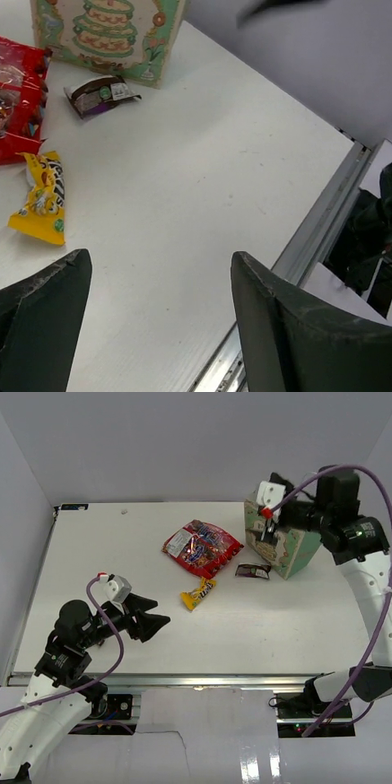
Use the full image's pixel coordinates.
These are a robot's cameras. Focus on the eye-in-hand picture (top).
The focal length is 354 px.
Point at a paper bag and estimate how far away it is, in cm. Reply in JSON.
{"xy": [107, 31], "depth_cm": 50.9}
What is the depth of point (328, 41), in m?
0.681
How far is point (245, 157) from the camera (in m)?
0.579
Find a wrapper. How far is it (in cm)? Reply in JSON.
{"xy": [100, 94], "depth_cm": 52.6}
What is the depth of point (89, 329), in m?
0.365
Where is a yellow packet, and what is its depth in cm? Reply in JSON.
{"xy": [42, 200], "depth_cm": 38.6}
